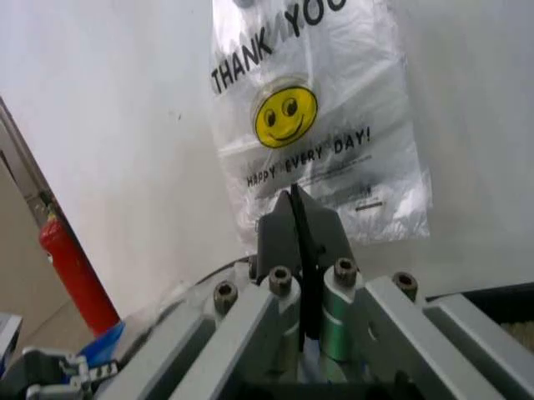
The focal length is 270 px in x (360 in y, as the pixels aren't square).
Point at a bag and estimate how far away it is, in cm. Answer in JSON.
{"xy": [310, 104], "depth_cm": 37.6}
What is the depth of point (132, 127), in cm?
59.8
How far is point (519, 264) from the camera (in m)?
0.407
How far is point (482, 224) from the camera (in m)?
0.406
